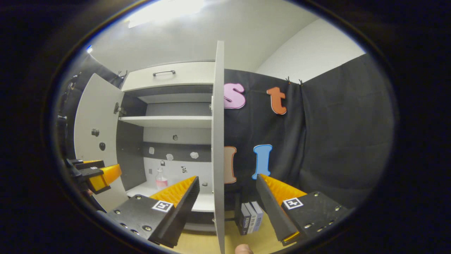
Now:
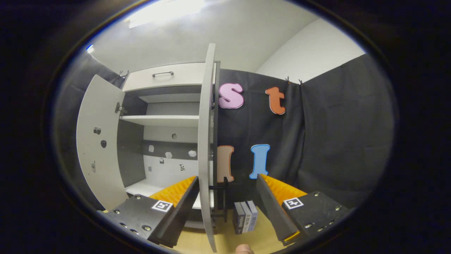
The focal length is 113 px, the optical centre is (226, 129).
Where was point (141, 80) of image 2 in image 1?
[141, 79]
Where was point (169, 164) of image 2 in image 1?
[170, 166]
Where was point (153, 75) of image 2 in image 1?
[154, 74]
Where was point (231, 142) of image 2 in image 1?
[233, 143]
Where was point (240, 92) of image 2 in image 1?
[241, 92]
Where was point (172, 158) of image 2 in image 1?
[174, 160]
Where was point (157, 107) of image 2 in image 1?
[157, 107]
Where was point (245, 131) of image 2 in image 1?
[247, 131]
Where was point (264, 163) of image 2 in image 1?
[266, 163]
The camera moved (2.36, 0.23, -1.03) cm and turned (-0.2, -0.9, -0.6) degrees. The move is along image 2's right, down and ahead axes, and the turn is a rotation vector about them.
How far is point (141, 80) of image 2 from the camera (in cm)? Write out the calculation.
In image 1: (141, 79)
Lens distortion: too large to triangulate
Estimated depth ≈ 38.7 cm
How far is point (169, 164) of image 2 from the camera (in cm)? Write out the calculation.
In image 1: (170, 166)
Lens distortion: too large to triangulate
Estimated depth ≈ 64.4 cm
